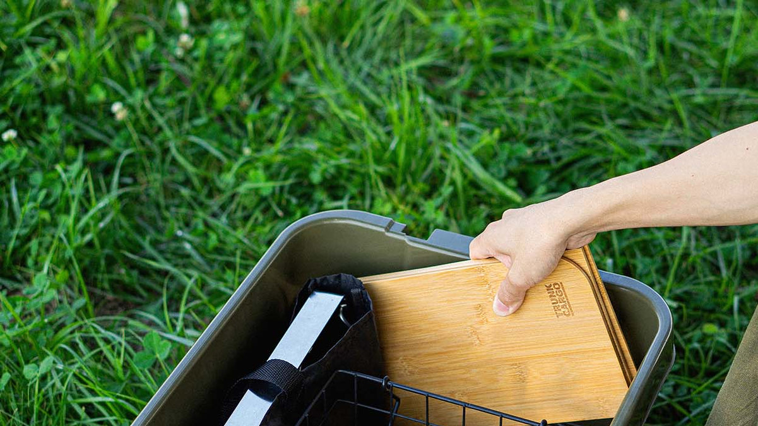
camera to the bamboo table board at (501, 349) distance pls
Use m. 1.169 m, roughly.
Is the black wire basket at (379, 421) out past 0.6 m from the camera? Yep
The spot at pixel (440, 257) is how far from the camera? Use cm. I'd say 118.1 cm.
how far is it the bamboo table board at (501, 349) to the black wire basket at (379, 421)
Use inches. Straight line: 5.8 in.
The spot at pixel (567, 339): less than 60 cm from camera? Nope
